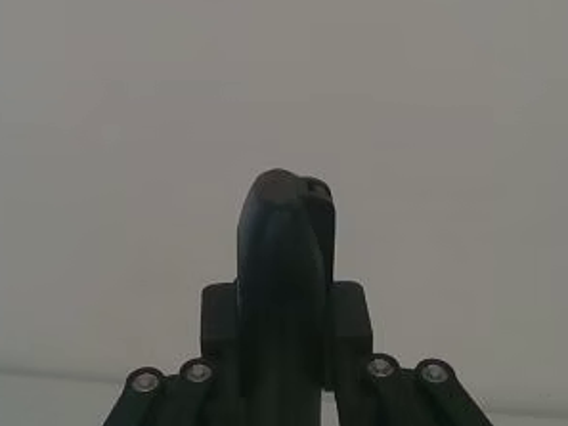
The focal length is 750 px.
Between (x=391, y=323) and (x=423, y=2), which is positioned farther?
(x=391, y=323)

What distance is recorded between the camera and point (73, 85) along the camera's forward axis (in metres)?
0.54

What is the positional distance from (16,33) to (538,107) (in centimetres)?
36.4

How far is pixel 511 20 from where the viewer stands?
42.4 centimetres

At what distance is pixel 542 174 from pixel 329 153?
0.13 metres

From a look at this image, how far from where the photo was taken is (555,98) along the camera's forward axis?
43.5 cm

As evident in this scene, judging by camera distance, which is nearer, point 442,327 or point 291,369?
point 291,369

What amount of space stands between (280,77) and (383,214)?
0.11m

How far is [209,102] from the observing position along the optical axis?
0.51 m

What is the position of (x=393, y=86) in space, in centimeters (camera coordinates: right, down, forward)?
(6.7, -7.8, 46.1)

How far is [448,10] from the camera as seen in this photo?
1.421ft

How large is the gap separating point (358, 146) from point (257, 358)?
0.34 meters

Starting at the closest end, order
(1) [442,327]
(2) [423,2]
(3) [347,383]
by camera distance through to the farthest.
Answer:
(3) [347,383]
(2) [423,2]
(1) [442,327]

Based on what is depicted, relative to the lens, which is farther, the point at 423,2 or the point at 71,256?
the point at 71,256

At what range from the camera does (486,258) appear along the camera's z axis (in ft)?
1.62

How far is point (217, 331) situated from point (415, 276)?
1.223ft

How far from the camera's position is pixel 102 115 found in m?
0.54

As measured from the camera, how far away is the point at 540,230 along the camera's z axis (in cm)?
47.4

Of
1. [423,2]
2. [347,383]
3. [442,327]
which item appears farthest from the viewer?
[442,327]

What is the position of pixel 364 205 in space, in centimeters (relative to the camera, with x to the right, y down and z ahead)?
(5.3, -0.6, 50.2)

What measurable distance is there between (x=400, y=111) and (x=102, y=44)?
0.697 feet

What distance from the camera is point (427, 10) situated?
43.7 cm

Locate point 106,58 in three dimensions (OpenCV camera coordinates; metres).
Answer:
(-0.125, -0.109, 0.518)
